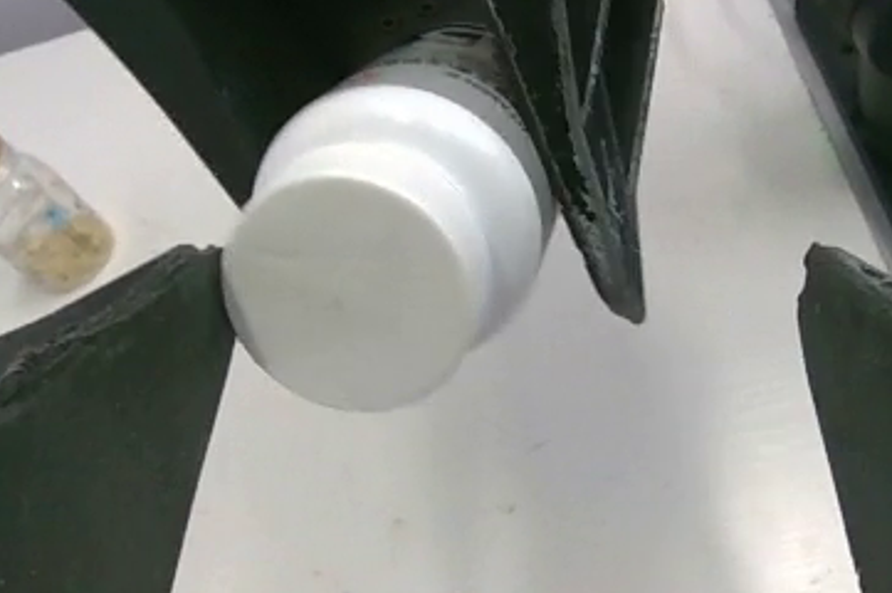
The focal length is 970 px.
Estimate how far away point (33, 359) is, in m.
0.10
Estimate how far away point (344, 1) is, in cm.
20.9
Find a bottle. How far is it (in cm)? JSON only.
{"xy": [389, 243], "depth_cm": 13.9}
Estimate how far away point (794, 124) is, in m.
0.49
